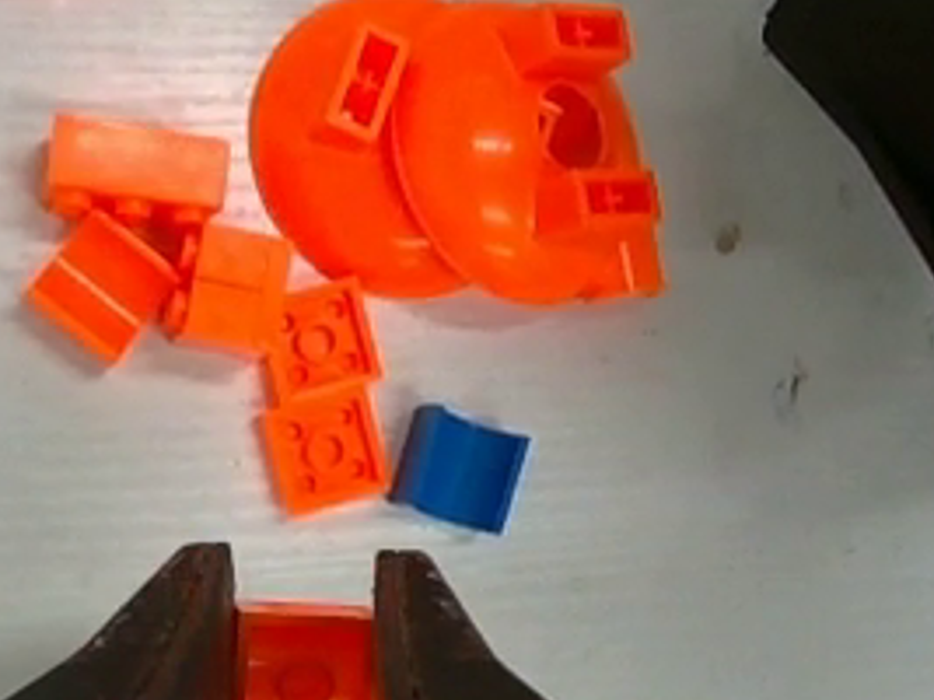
Q1. So which is further, the blue brick near (460, 463) or the orange square near (306, 656)? Tell me briefly.
A1. The blue brick is further away.

Q2. Before the grasp: does the blue brick near (460, 463) fit within a 4.5 cm grip aperture?
A2. yes

